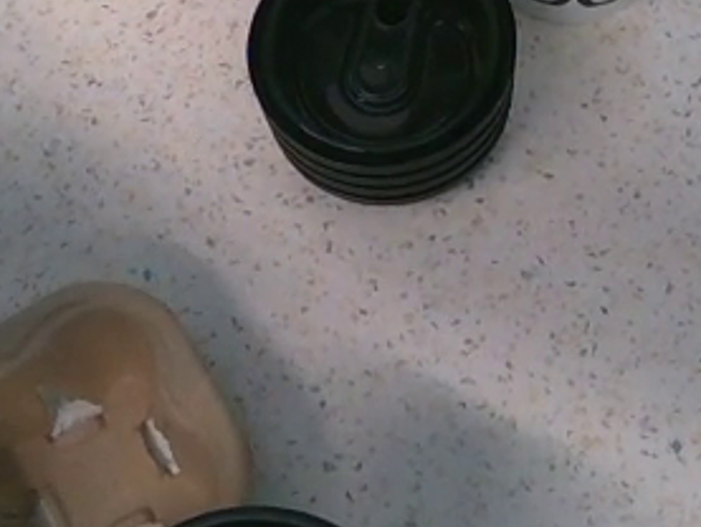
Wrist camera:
The surface at [254, 371] is how far from the camera? Give it in millimeters. 351
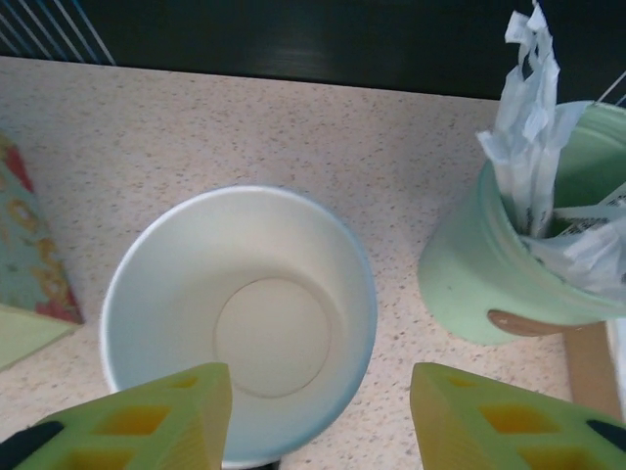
The surface at [49, 123] is how far from the camera? Give it in millimeters. 387
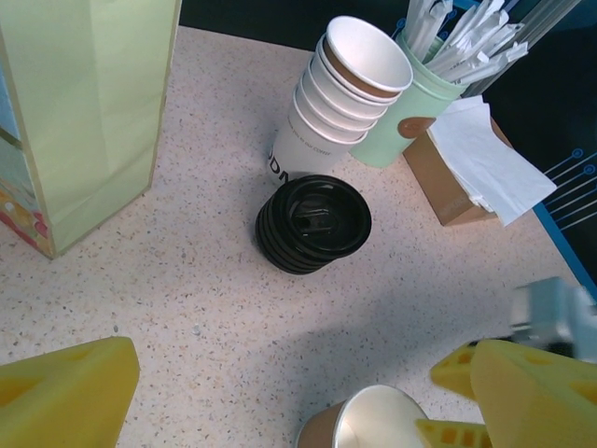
The surface at [201, 21] is how far from the camera? Give it in millimeters. 512
